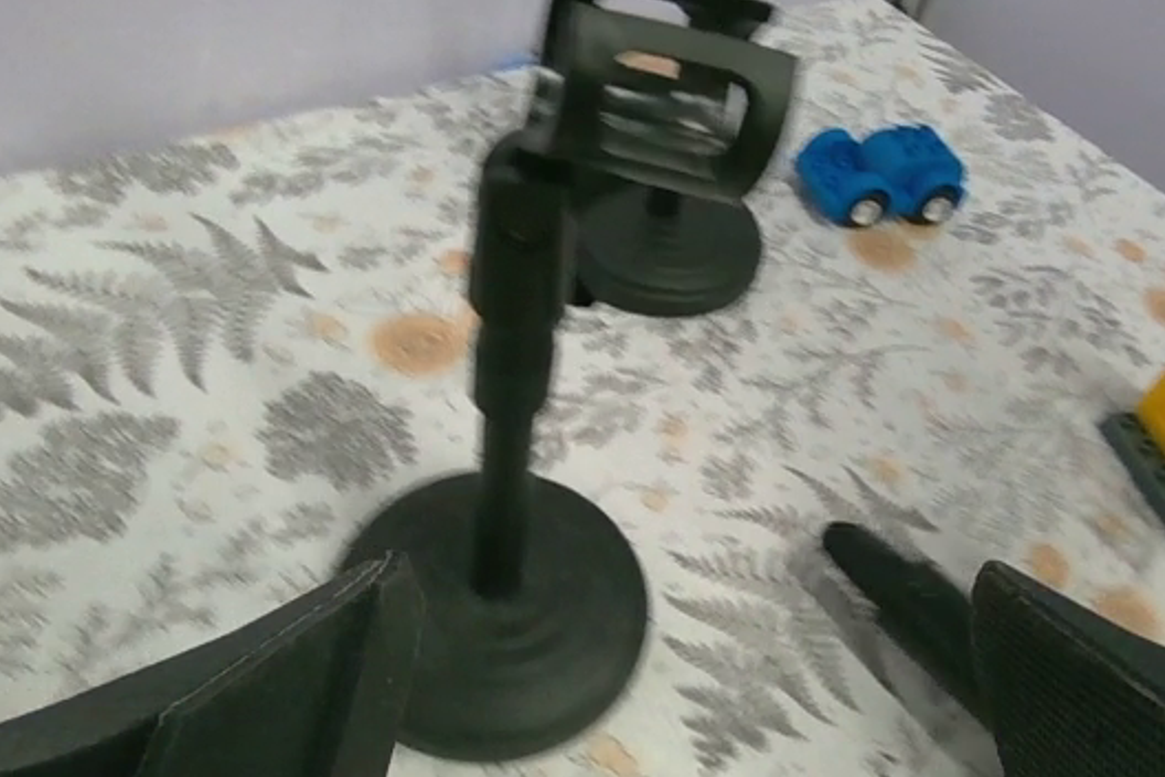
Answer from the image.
Question: how far the small blue toy car at (894,175) from the short black mic holder at (524,561)
A) 13.1 in B) 8.0 in
Answer: A

Question: how long is the small blue toy car
A) 6.3 in B) 3.7 in
Answer: B

Question: gripper aperture needed for the small blue toy car?
A) 2.0 in B) 4.2 in C) 1.0 in D) 8.8 in
Answer: A

